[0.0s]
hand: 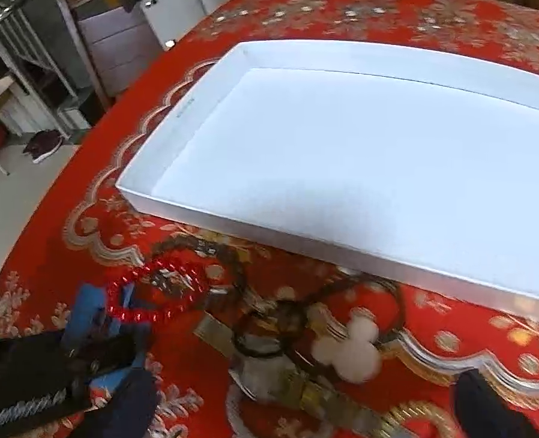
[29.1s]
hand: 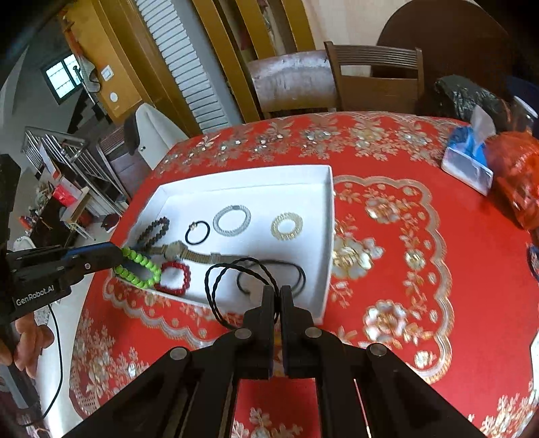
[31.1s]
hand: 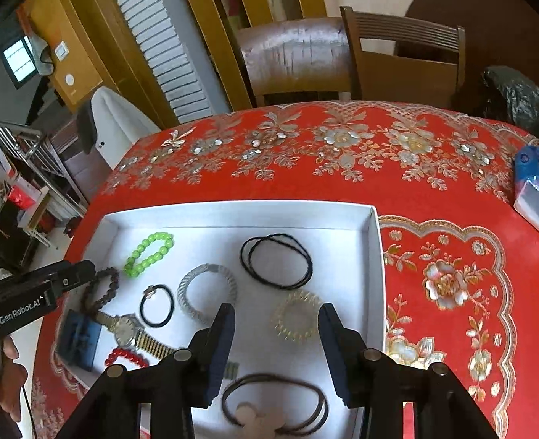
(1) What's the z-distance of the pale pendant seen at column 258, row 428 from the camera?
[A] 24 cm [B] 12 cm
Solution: B
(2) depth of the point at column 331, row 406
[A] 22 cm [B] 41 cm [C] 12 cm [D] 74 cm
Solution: C
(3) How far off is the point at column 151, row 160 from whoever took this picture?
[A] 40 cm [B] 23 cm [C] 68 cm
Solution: A
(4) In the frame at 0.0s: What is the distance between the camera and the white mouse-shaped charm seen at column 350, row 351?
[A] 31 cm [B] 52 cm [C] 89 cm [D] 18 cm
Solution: D
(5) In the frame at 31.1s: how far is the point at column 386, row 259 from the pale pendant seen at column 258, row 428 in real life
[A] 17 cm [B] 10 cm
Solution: A
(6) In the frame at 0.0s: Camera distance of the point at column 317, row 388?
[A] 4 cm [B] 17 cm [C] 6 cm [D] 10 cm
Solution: B
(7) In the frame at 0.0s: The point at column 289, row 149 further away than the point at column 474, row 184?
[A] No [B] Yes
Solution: B
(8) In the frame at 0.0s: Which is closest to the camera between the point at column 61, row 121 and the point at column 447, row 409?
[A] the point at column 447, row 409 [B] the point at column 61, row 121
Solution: A
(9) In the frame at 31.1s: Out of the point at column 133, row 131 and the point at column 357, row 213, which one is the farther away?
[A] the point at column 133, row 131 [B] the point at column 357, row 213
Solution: A
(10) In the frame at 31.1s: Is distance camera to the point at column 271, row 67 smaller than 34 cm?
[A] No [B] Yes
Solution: A
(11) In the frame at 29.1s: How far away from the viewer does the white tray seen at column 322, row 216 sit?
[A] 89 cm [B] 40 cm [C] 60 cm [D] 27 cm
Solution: D
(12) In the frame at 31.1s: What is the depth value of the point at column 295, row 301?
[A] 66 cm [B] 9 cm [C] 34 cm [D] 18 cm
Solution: D
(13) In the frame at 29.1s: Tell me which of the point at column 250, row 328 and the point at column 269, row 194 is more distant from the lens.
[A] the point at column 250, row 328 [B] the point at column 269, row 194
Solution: B
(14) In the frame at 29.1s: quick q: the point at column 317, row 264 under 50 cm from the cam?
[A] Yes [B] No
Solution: A
